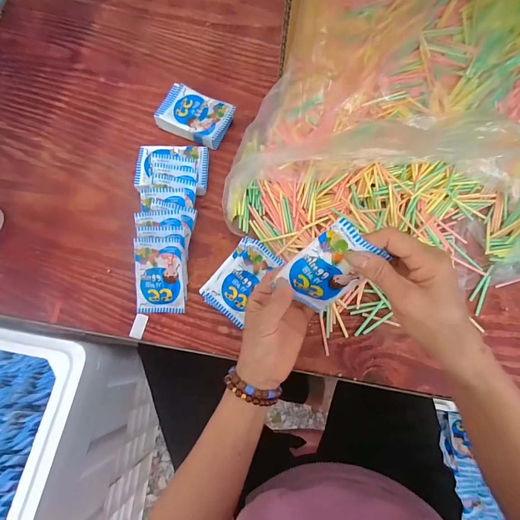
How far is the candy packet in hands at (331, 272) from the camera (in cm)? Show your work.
Edges: (294, 299), (364, 239)
True span ≈ 8.8 cm
Span in pixels = √((364 − 294)² + (299 − 239)²) = 92 px
Focal length ≈ 310 px
Depth = focal length × true span ÷ span in pixels = 310 × 8.8 ÷ 92 = 29.7 cm
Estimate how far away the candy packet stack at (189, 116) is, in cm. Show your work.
Edges: (161, 102), (227, 130)
True span ≈ 11.5 cm
Span in pixels = √((227 − 161)² + (130 − 102)²) = 72 px
Depth = focal length × true span ÷ span in pixels = 310 × 11.5 ÷ 72 = 49.5 cm
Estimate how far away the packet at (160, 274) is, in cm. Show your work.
Edges: (160, 237), (160, 313)
True span ≈ 10.4 cm
Span in pixels = 313 − 237 = 76 px
Depth = focal length × true span ÷ span in pixels = 310 × 10.4 ÷ 76 = 42.4 cm
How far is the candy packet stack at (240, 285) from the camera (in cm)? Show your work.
Edges: (265, 246), (217, 310)
True span ≈ 11.1 cm
Span in pixels = √((265 − 217)² + (310 − 246)²) = 80 px
Depth = focal length × true span ÷ span in pixels = 310 × 11.1 ÷ 80 = 43.0 cm
